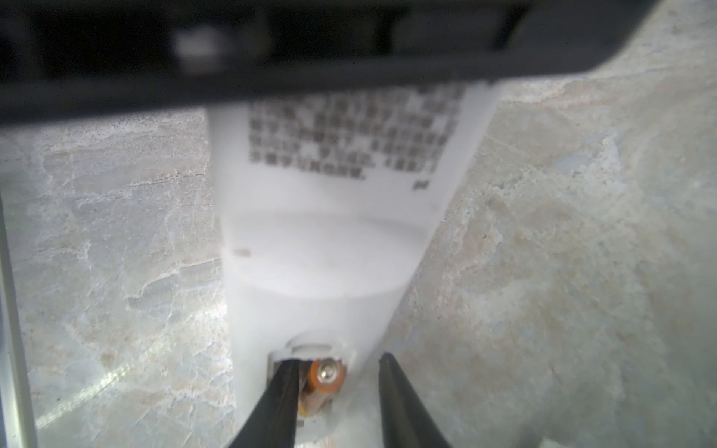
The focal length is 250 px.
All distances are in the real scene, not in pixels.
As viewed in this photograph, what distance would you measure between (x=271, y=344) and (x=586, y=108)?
215 millimetres

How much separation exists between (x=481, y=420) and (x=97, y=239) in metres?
0.253

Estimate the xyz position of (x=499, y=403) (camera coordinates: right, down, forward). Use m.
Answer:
(0.079, 0.083, 0.123)

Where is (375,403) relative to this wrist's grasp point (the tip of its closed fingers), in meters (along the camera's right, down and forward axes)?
(0.020, 0.036, 0.035)

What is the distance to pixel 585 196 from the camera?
14.2 centimetres

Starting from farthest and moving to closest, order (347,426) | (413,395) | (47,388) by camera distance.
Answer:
(47,388) → (347,426) → (413,395)

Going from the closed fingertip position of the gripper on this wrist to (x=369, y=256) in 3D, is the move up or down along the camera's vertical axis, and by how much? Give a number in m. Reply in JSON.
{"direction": "up", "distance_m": 0.044}

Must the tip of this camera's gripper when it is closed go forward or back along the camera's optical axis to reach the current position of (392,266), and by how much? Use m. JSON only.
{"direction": "back", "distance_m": 0.036}

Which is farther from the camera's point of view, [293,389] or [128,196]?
[128,196]

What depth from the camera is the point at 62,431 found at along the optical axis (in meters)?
0.143

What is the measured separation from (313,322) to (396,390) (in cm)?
3.3

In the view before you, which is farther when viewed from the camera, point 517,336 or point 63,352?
point 63,352

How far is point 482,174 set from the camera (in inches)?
5.98

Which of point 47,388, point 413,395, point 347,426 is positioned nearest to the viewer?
point 413,395

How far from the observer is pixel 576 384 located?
0.122 m

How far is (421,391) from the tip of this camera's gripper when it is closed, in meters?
0.062

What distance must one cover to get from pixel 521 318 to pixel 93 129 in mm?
316

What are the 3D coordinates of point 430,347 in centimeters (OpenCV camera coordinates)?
(4.8, 6.1, 13.2)

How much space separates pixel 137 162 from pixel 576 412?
29.5cm

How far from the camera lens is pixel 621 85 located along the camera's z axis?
0.510 ft

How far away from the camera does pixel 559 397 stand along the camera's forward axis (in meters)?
0.121

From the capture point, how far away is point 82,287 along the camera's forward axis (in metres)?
0.164

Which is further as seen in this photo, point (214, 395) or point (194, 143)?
point (194, 143)

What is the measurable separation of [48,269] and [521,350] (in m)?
0.296

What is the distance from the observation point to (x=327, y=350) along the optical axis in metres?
0.073

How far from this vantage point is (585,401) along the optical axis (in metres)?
0.120

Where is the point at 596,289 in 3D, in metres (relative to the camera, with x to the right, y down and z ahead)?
(0.134, 0.032, 0.130)
